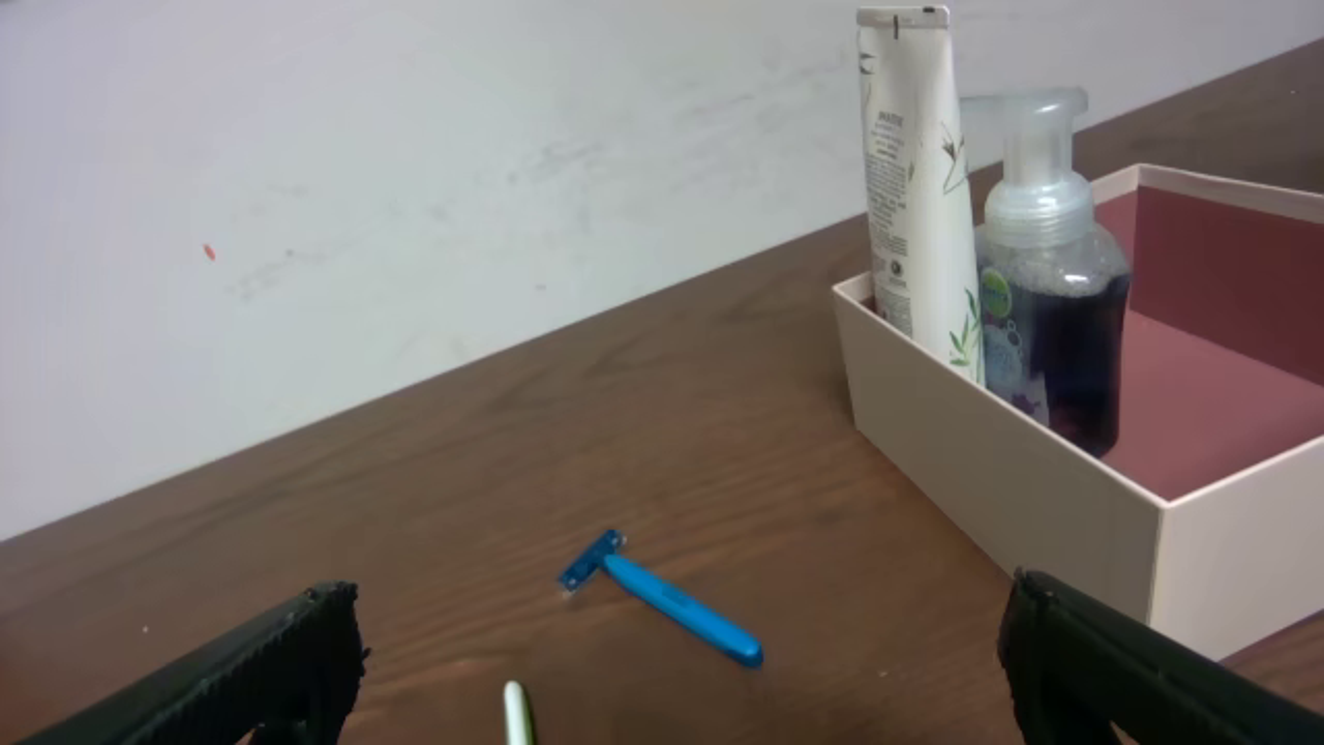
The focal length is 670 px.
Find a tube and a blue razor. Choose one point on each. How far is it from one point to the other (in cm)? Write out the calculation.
Tube: pixel (921, 220), depth ≈ 29.0 cm
Blue razor: pixel (714, 630), depth ≈ 28.5 cm
Gap across the image ≈ 19.7 cm
Depth gap = 29.0 − 28.5 = 0.5 cm
Total distance = √(gap across the image² + depth gap²) = √(19.7² + 0.5²) = 19.7 cm
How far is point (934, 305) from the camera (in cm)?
30.5
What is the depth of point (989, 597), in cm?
27.4
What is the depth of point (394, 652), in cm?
34.1
